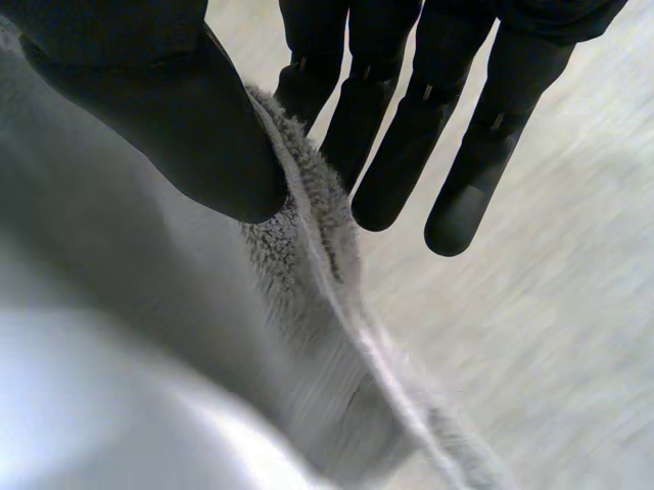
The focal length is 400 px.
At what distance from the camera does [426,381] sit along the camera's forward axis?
0.52m

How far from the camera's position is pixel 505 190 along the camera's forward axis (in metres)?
0.53

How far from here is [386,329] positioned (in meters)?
0.54

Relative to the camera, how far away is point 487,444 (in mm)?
506
